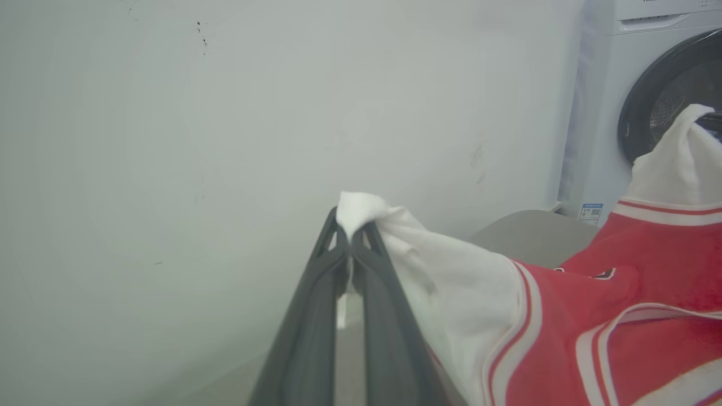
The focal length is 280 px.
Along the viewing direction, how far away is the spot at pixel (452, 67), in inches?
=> About 25.0 in.
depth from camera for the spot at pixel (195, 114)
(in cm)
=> Its depth is about 45.4 cm.
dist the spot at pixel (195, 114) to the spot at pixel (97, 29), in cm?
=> roughly 16.7 cm
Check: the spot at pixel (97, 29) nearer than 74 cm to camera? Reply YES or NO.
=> YES.
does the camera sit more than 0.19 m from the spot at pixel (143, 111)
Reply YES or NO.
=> YES.
